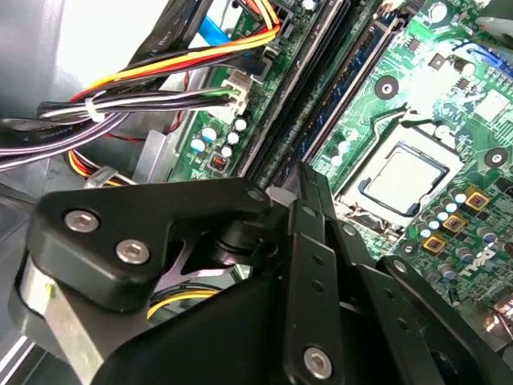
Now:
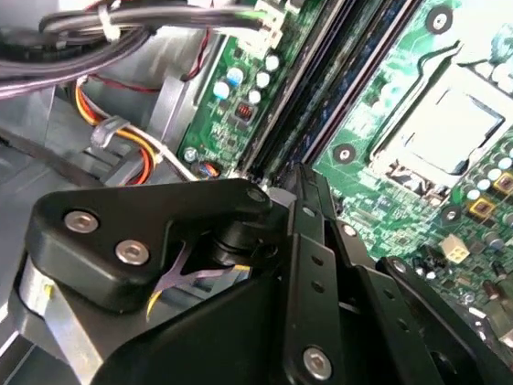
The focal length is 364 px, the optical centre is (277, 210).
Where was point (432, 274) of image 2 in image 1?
hidden
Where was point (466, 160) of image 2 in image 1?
[418, 203]
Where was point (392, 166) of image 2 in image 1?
[352, 208]
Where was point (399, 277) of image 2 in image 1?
on the gripper
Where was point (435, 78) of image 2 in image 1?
[386, 135]
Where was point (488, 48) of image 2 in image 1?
[431, 111]
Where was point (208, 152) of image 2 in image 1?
hidden
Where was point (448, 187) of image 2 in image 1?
[403, 226]
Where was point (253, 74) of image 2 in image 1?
[225, 131]
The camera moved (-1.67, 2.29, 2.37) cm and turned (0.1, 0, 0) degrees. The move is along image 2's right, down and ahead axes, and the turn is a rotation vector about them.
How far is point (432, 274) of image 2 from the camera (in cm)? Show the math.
Match in image 1: hidden, so can't triangulate
Depth by eye: about 22.4 cm
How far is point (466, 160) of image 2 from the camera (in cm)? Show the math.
Match in image 1: (418, 203)
Lens distortion: small
With the camera's turn undone = (418, 203) rotated by (-0.1, 0, 0) degrees = (418, 204)
Disparity in x = 418 - 466 = -48 px
Pixels from centre = 418 - 277 = 141 px
Depth = (focal length * move right - pixels from centre * move ahead) / disparity = (364 * (-1.67) - 141 * 2.37) / (-48) = (-607.88 - 334.17) / (-48) = -942.05 / (-48) = 19.6 cm
